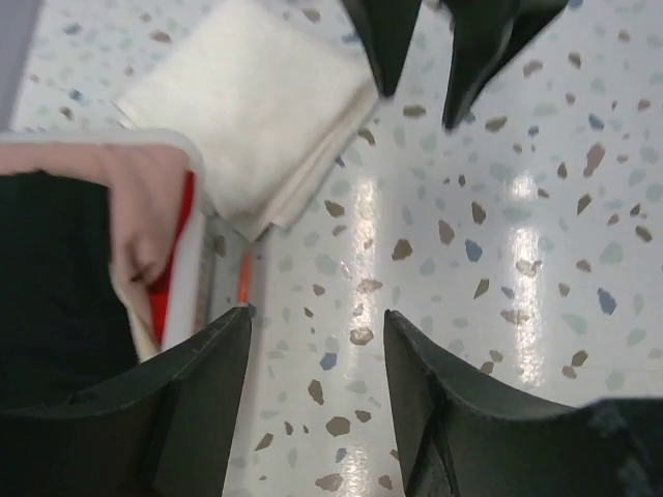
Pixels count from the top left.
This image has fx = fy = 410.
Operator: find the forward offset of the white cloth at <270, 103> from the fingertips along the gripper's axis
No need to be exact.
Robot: The white cloth at <270, 103>: 10 in.
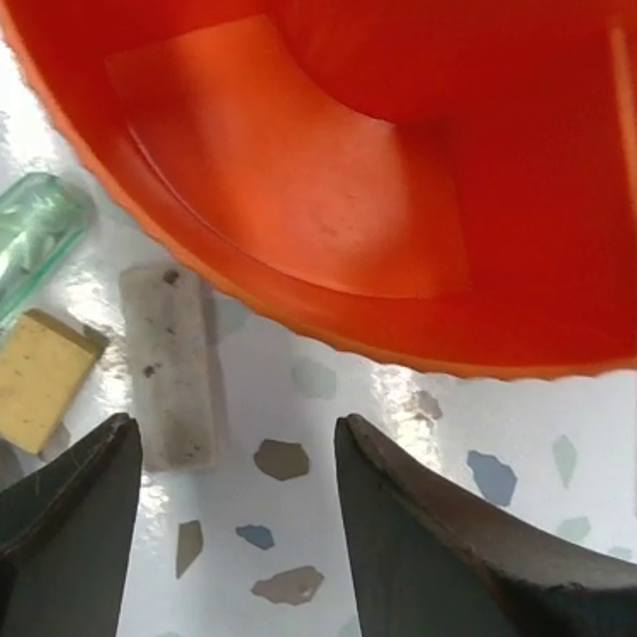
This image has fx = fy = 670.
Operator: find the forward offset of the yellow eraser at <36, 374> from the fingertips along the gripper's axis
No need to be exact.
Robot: The yellow eraser at <36, 374>: 1 in.
